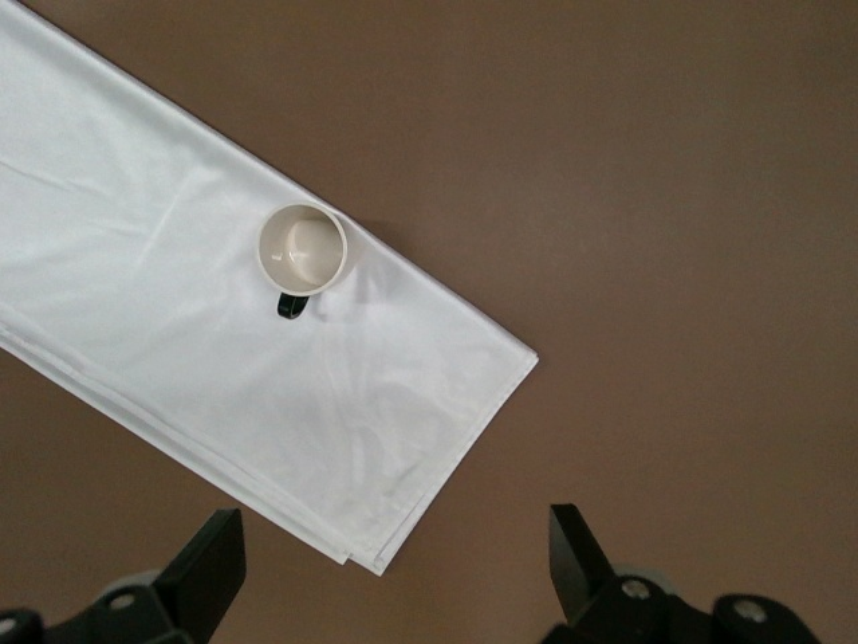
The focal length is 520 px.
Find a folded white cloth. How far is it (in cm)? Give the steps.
Pixel: (160, 270)
Opposite edges: (114, 419), (274, 172)
Apparent size = sqrt((274 - 114)^2 + (419 - 172)^2) = 294 px
Real size ≈ 35.3 cm
Depth = focal length * real size / apparent size = 520 * 35.3 / 294 = 62.4 cm
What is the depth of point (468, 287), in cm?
59.9
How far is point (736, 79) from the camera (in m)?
0.57
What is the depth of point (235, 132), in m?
0.59
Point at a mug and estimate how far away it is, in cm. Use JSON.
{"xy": [303, 248], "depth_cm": 59.7}
